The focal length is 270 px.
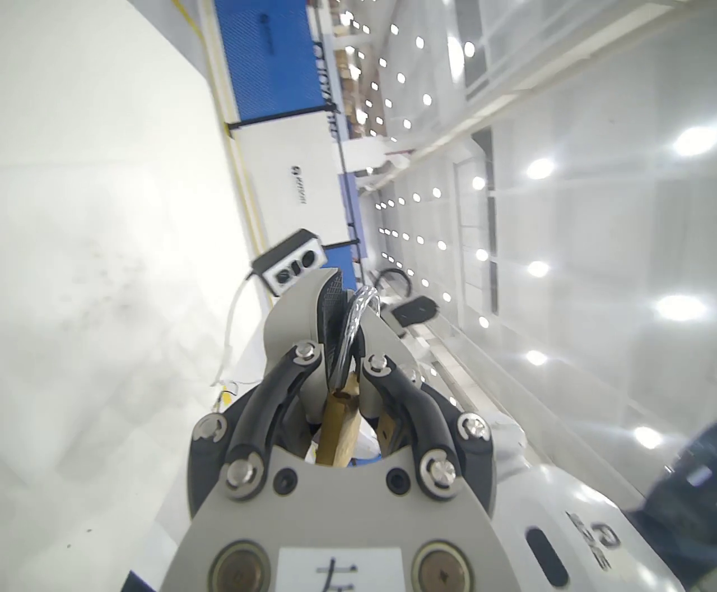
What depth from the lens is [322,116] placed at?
8.548 ft

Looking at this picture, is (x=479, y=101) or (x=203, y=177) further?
(x=479, y=101)

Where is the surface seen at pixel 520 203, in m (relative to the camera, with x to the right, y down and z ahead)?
(4.811, -2.579, 7.314)

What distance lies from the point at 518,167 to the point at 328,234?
6.855 m

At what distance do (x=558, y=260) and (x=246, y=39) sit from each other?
765.2cm

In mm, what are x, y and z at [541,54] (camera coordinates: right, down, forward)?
(3604, -4521, 4551)

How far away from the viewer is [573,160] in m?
5.472

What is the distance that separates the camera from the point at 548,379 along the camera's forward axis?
24.618ft

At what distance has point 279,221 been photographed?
9.623 feet

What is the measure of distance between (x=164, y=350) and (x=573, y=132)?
789.5 cm

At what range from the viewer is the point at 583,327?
619.9 cm

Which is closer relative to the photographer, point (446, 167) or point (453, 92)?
point (453, 92)

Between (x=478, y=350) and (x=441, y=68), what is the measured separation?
31.408 feet

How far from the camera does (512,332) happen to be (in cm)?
865.5

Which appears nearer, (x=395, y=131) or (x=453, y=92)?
(x=453, y=92)

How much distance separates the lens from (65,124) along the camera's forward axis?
8.50 inches

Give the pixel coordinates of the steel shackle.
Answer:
[358,314]

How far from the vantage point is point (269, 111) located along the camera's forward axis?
100.91 inches
